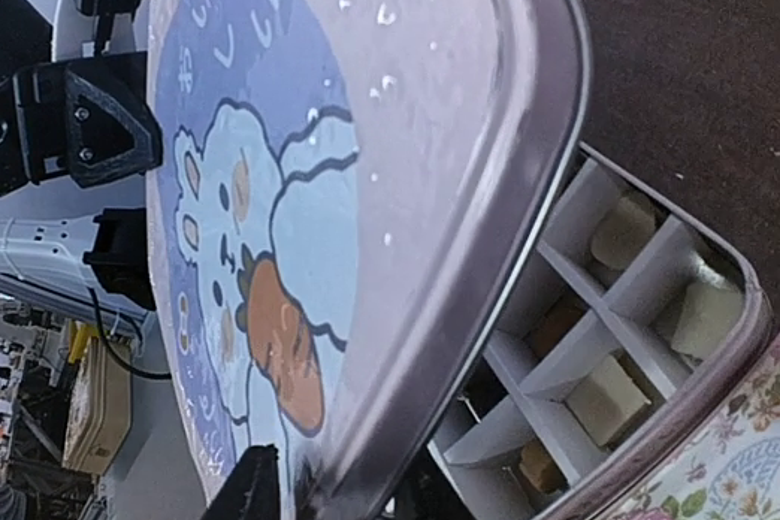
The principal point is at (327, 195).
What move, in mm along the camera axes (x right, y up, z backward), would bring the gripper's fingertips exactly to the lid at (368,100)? [4, 68, 19]
